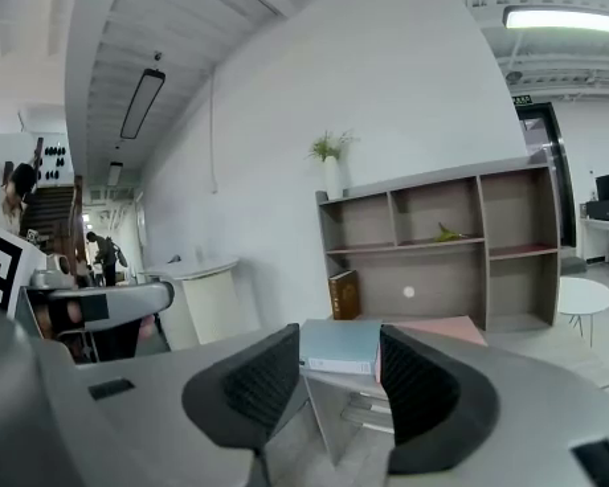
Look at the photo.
the surface at column 482, row 140 z distance from camera ... 50.6 cm
the surface at column 518, row 262 ↔ the surface at column 310, row 281 distance ... 98.1 cm
distance from camera to the surface at column 303, row 242 ... 109.8 cm
farther from viewpoint the surface at column 310, row 281 vs the surface at column 524, row 224 ... the surface at column 310, row 281
est. distance the surface at column 524, row 224 to the surface at column 303, row 242 ... 101.7 cm
the surface at column 450, row 241 z-depth ... 53.7 cm
the surface at column 518, row 262 camera distance ... 48.1 cm
the surface at column 306, row 204 depth ... 104.9 cm
